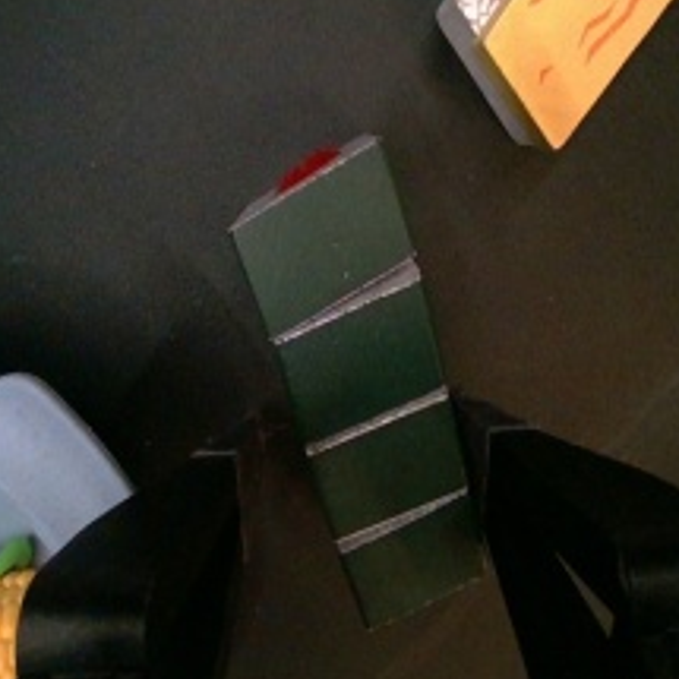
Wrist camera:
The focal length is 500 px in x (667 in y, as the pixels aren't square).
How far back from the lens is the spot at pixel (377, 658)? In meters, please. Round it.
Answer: 0.18 m
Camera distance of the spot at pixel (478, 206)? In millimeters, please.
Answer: 145 mm
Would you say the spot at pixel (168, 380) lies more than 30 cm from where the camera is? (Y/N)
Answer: N
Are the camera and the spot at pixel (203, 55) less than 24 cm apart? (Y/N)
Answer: Y
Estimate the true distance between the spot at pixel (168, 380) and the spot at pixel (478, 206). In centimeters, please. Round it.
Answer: 10 cm
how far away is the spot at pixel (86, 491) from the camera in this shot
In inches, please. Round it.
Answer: 4 in
